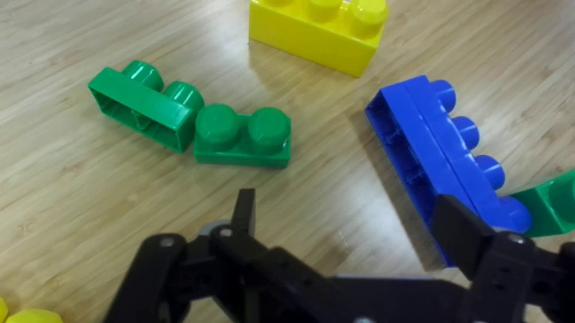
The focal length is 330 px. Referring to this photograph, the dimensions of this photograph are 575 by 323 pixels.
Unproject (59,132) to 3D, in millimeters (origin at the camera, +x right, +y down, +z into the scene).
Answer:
(-150, -20, 217)

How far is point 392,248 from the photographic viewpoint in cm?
21.9

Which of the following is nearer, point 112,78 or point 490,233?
point 490,233

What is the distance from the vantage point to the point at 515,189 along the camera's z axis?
244 millimetres

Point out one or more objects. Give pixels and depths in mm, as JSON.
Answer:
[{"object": "long blue brick", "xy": [431, 148], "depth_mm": 210}]

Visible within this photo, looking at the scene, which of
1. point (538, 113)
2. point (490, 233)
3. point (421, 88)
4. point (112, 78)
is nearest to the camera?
point (490, 233)

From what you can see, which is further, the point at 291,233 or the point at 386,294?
the point at 291,233

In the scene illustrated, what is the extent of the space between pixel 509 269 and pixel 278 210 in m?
0.144

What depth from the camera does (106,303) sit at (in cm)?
19.0

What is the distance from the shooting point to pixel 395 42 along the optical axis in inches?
10.90

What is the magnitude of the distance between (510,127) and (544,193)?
0.249 feet

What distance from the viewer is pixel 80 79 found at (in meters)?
0.231

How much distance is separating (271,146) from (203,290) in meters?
0.101

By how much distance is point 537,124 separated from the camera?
267 mm

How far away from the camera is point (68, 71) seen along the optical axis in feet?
0.762

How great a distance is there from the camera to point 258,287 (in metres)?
0.090

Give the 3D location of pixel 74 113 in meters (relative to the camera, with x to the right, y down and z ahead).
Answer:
(-0.144, -0.033, 0.222)

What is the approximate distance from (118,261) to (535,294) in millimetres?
205
